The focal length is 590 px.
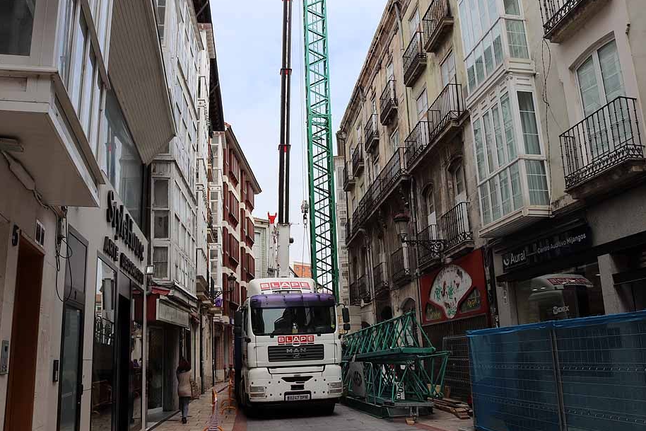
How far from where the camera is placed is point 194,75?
78.6 feet

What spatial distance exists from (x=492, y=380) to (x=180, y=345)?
1394 centimetres

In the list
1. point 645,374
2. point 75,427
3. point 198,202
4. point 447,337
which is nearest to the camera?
point 645,374

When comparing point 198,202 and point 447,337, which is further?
point 198,202

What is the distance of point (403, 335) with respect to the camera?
1473cm

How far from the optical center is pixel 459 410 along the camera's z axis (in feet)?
45.7

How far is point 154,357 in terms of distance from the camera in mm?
17814

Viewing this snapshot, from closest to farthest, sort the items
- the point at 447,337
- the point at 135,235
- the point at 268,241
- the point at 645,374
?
1. the point at 645,374
2. the point at 135,235
3. the point at 447,337
4. the point at 268,241

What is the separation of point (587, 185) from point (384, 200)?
14691 millimetres

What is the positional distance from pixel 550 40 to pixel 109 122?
933cm

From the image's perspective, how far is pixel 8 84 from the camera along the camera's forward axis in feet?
14.2

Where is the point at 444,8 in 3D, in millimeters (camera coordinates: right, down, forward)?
(3922, -6639, 18987)

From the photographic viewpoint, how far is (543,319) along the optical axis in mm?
14275

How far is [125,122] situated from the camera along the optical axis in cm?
1214

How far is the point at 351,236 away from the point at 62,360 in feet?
89.5

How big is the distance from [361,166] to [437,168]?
41.5 feet

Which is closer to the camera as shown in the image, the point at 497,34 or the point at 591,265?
the point at 591,265

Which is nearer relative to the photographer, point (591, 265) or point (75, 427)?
point (75, 427)

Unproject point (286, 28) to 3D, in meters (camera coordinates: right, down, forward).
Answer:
(-1.70, -8.72, 27.66)

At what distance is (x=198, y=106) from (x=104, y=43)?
20.4 metres

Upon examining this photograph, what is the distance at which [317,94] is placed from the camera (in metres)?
40.8

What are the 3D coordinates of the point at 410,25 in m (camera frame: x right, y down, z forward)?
(3.53, -7.61, 23.73)

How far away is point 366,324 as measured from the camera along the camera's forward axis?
3120 cm
